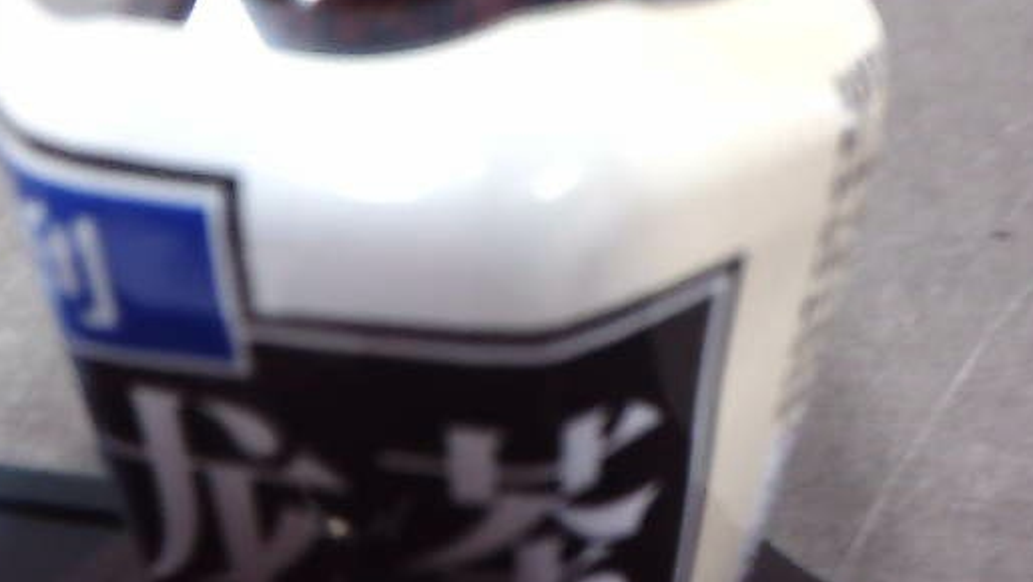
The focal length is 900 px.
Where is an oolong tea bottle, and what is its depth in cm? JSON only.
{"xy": [438, 285], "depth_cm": 4.9}
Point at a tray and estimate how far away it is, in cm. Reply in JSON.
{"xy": [19, 498], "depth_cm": 24.7}
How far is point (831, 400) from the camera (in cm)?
26.0
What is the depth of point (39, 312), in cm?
31.3
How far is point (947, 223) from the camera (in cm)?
32.1
